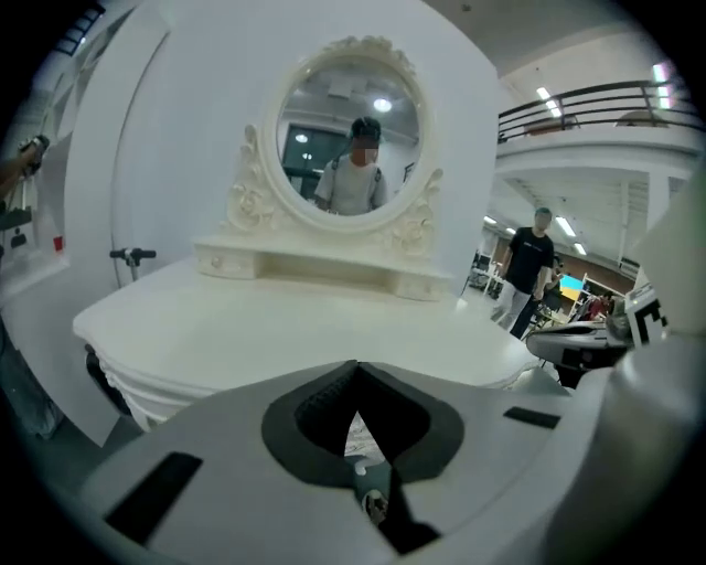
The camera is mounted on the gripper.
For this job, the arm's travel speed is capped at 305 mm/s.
Prompt: Which has the lower depth value, the point at (307, 273) or the point at (368, 260)?
Response: the point at (368, 260)

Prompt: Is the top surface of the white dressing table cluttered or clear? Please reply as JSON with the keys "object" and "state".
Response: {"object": "dressing table top", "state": "clear"}

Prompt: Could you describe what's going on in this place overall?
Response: A gripper is facing an ornate white dressing table with an oval mirror, which shows the reflection of a person in a light top. Off to the right, someone in a black T-shirt and pale trousers is in a bright indoor space with equipment around. A railed upper level runs above that area.

Prompt: So how far away from us is the bare tabletop at (288, 330) in this picture?
Response: around 9.7 inches

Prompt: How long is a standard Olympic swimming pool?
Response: A standard Olympic swimming pool is 50 metres long.

Prompt: Depth estimate for the point at (387, 196), please.
Response: around 19.1 inches

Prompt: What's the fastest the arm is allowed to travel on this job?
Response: The arm's travel speed is capped at 305 mm/s.

